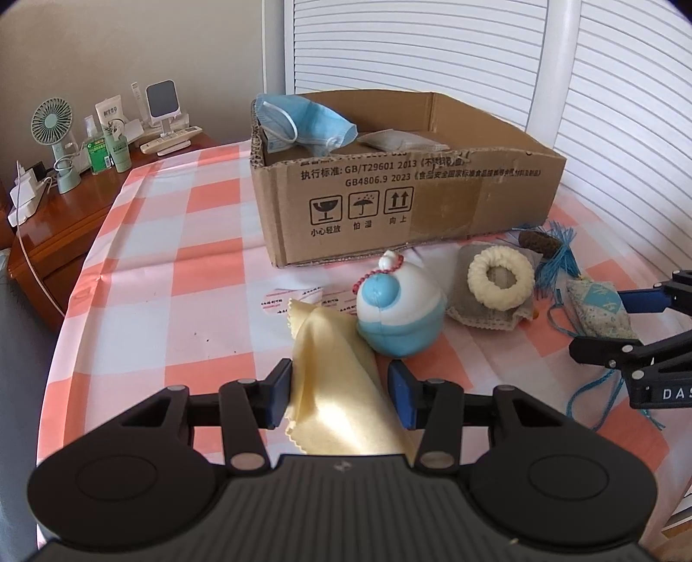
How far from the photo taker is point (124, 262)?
22.6 centimetres

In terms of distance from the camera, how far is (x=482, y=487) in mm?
48

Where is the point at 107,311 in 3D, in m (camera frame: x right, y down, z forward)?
(-0.171, 0.015, 0.190)

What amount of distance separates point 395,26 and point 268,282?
24.91 inches

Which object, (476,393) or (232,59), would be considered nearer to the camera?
(476,393)

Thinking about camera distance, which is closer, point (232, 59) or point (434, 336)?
point (434, 336)

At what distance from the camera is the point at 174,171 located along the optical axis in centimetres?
35.1

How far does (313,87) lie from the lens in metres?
0.79

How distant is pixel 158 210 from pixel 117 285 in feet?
0.36

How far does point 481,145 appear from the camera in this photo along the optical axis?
1.084 feet

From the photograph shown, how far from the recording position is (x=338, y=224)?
20.7cm

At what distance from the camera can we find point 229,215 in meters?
0.28

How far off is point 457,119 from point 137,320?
0.42 metres

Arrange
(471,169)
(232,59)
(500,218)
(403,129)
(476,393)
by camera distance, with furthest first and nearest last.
(232,59)
(403,129)
(500,218)
(471,169)
(476,393)

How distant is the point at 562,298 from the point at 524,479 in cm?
21.1

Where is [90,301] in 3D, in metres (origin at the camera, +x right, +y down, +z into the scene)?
(-0.194, 0.008, 0.193)

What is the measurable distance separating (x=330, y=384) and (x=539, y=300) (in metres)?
0.17

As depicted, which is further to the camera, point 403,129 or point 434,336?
point 403,129

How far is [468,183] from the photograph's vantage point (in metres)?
0.21

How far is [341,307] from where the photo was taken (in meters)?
0.20

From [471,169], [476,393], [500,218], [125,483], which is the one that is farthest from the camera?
[500,218]

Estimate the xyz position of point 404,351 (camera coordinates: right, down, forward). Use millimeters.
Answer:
(31, 30, 153)

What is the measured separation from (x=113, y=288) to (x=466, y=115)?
42.2cm
